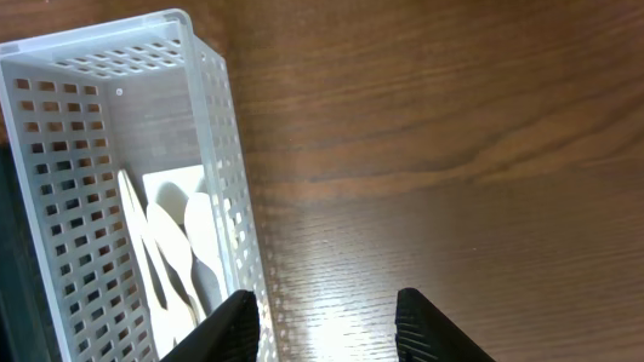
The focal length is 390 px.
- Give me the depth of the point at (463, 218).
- approximately 30.4 centimetres
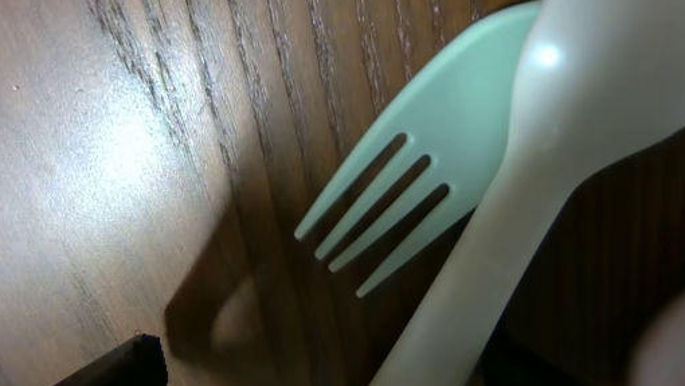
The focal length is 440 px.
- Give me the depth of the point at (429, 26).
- approximately 7.1 centimetres
